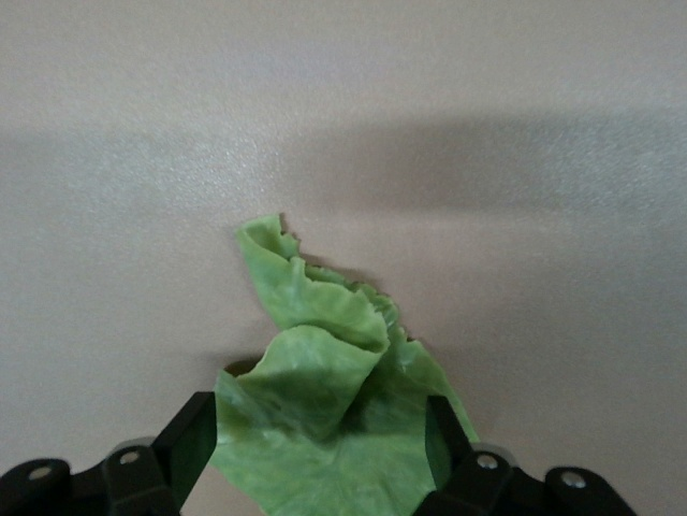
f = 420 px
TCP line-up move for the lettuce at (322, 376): 0.1 inches to the right and 0.9 inches up
